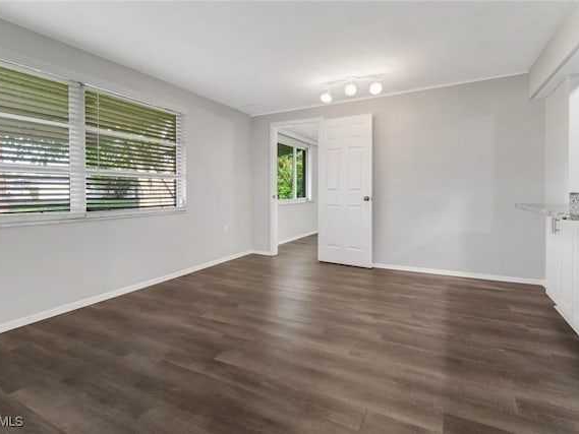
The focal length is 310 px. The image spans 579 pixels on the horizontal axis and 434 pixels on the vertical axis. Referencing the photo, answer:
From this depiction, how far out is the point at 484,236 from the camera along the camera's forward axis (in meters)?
3.92

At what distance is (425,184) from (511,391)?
115 inches

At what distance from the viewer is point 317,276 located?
409cm

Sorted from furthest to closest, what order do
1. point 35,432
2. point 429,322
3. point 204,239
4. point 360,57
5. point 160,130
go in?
point 204,239
point 160,130
point 360,57
point 429,322
point 35,432

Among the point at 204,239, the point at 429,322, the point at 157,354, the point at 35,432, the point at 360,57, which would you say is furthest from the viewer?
the point at 204,239

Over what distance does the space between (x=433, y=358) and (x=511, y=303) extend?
1594 millimetres

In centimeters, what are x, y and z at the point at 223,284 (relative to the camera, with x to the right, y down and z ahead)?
(-80, 81, 375)

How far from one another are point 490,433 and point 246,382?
1.20 metres

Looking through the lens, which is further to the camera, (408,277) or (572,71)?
(408,277)

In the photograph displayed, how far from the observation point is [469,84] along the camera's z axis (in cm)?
392

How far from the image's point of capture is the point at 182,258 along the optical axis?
417 centimetres

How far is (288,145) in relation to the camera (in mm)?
7258

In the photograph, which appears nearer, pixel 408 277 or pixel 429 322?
pixel 429 322

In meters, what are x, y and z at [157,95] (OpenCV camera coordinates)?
(-1.60, -1.47, 3.72)

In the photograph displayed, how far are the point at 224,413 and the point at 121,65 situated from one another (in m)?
3.48

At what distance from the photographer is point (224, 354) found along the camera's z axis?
6.87 ft

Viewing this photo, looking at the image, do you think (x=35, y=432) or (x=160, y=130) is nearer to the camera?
(x=35, y=432)

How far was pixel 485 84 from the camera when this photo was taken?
3.84 meters

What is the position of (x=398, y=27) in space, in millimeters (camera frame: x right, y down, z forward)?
(902, -1573, 2632)

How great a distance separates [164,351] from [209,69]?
291 centimetres

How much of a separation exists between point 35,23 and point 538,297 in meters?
5.26

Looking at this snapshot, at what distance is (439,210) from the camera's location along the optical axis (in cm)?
417

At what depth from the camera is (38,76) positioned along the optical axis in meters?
2.64
